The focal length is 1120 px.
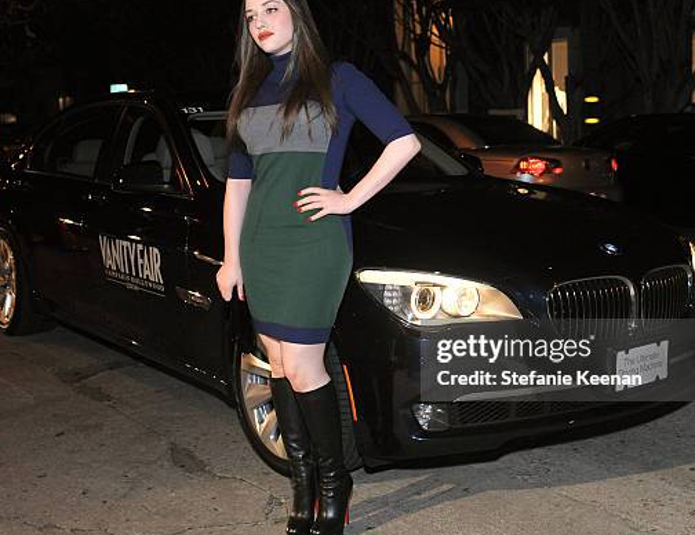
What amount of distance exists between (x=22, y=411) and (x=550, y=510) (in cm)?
276

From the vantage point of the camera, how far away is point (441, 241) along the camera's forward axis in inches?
162

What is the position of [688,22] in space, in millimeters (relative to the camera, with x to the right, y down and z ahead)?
(5443, -3903, 17864)

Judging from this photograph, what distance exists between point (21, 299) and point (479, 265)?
3.77 m

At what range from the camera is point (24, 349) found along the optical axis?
22.4 feet

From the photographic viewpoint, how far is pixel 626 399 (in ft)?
13.6

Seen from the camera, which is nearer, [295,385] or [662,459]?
[295,385]

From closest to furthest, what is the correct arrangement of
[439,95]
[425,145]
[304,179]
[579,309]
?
[304,179], [579,309], [425,145], [439,95]

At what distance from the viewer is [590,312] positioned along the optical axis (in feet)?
13.4

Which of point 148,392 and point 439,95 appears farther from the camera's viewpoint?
point 439,95

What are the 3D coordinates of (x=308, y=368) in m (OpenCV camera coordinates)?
(-0.13, 0.32, 3.58)

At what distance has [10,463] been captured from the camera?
4693 millimetres

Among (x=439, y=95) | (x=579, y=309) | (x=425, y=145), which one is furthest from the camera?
(x=439, y=95)

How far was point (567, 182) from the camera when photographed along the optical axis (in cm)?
1105

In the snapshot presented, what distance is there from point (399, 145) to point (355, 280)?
0.77 m

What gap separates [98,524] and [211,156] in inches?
72.9

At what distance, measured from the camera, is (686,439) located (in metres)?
4.78

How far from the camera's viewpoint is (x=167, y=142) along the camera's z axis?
17.2 ft

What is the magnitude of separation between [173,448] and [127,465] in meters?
0.26

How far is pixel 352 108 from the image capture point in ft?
11.1

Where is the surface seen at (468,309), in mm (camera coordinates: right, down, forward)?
(419, 146, 3904)

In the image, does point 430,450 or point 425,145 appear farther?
point 425,145

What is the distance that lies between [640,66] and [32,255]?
13369 mm
